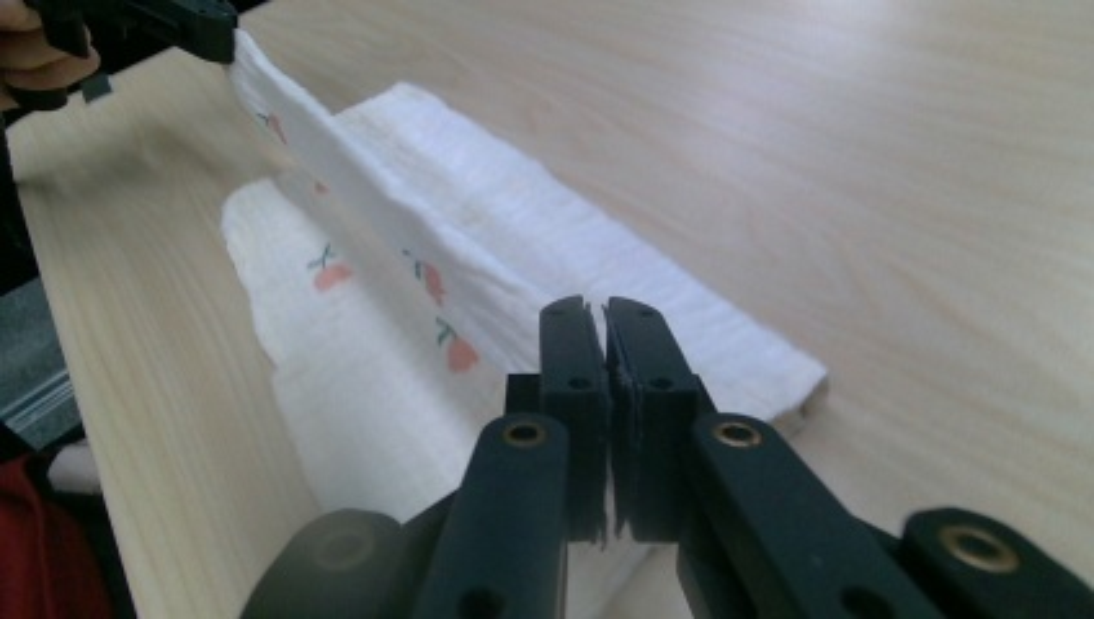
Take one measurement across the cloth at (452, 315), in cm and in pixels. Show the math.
True span ~ 16.7 cm
Edges: (320, 501), (551, 177)
Span in the image = sqrt((551 - 320)**2 + (501 - 177)**2) = 398 px
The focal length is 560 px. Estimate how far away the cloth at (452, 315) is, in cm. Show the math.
Depth = focal length * true span / span in the image = 560 * 16.7 / 398 = 23.5 cm
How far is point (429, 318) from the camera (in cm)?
22.2
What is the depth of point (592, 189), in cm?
25.6
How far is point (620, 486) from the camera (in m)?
0.082
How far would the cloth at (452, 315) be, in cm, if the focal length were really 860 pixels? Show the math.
Depth = focal length * true span / span in the image = 860 * 16.7 / 398 = 36.1 cm
